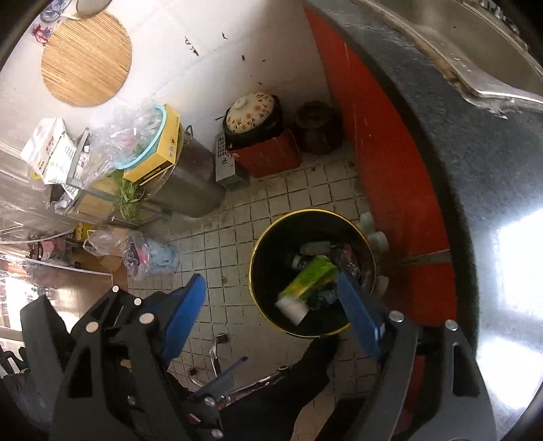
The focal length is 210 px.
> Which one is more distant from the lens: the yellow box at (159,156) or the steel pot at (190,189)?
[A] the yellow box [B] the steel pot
B
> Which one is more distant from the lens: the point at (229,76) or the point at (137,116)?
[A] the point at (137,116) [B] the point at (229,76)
B
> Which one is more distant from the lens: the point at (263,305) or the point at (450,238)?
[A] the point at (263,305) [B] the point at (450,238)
A
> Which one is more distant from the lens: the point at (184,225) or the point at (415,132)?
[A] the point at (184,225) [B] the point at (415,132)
A
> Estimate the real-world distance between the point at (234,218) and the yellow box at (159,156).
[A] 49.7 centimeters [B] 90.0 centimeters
A
